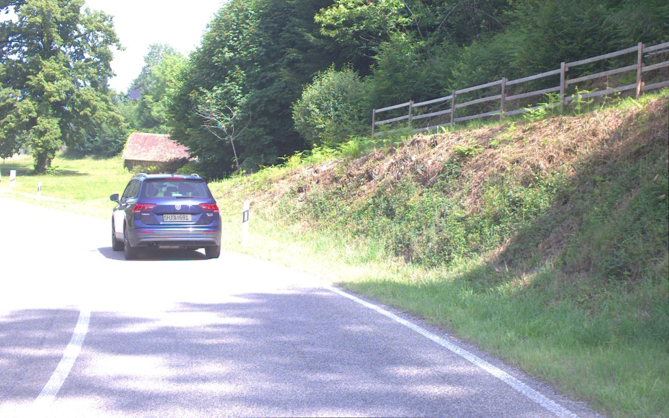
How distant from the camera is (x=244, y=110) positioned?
52950mm

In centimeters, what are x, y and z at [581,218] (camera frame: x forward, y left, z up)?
(1734, -361, -20)

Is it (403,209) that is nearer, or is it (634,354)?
(634,354)

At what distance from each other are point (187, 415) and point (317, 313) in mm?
5931

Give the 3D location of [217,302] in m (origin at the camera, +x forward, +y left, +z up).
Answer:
(14.97, 1.43, -1.22)

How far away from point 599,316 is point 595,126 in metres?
7.12

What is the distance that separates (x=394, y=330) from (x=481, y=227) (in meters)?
9.57

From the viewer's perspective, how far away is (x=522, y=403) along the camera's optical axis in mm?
8274

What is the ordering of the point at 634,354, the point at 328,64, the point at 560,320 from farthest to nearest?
the point at 328,64 > the point at 560,320 > the point at 634,354

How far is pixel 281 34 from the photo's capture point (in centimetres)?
5349

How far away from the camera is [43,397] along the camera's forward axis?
848 centimetres

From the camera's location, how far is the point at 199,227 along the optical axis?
849 inches

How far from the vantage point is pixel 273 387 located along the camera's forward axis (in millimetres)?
8832

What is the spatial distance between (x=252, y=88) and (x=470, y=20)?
41.3 feet

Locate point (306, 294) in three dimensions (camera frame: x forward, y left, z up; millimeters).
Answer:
(16082, 343, -1195)

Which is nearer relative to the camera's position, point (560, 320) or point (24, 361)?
point (24, 361)

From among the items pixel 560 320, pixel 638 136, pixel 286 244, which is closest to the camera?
pixel 560 320

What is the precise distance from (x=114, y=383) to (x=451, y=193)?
15920 mm

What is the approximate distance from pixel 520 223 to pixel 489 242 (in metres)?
1.08

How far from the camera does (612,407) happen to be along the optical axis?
7.82 m

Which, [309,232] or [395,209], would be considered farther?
[309,232]

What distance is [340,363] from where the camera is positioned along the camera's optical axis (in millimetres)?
10026

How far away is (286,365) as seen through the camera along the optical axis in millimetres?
9882
